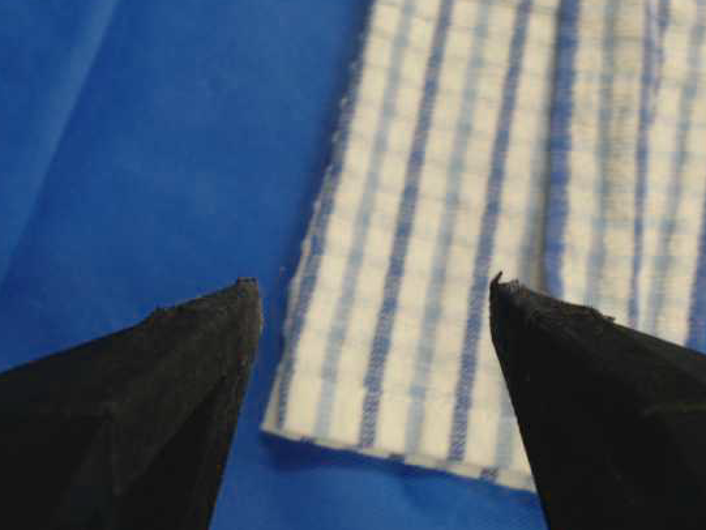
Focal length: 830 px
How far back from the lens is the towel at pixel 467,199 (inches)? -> The towel at pixel 467,199 sits about 10.9 inches away.
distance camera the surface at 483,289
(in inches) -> I'd estimate 10.5 inches.
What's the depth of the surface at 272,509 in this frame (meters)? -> Estimated at 0.244 meters.
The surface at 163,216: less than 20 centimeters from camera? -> No
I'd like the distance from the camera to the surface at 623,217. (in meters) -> It's about 0.275 meters away.
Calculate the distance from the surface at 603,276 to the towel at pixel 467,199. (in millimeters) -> approx 50 millimeters
